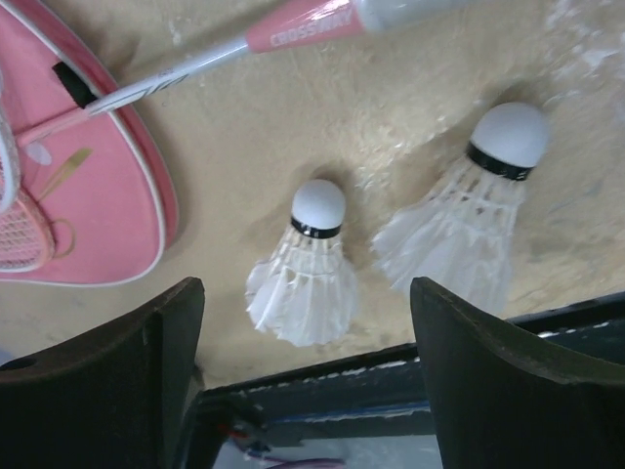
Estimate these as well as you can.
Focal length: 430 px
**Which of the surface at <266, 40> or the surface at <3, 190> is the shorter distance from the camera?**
surface at <266, 40>

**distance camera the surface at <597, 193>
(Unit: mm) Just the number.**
182

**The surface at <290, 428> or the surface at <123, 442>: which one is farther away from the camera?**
surface at <290, 428>

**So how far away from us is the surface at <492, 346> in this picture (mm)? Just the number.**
85

